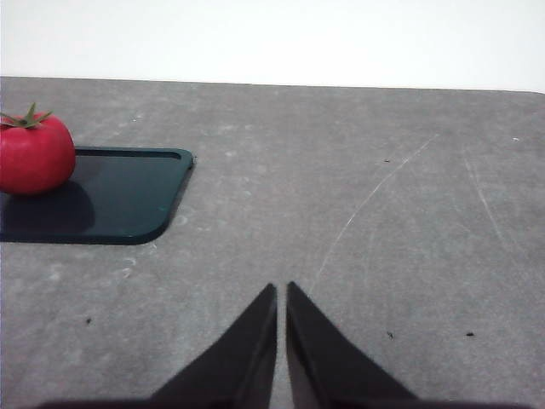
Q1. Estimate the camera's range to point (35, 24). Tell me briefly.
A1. Roughly 624 mm from the viewpoint.

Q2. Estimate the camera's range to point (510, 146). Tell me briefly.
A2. Roughly 504 mm from the viewpoint.

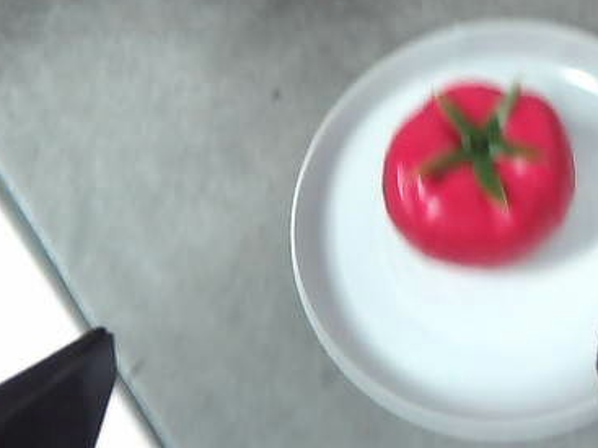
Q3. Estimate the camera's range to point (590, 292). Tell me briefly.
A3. Roughly 309 mm from the viewpoint.

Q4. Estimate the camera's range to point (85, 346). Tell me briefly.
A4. Roughly 117 mm from the viewpoint.

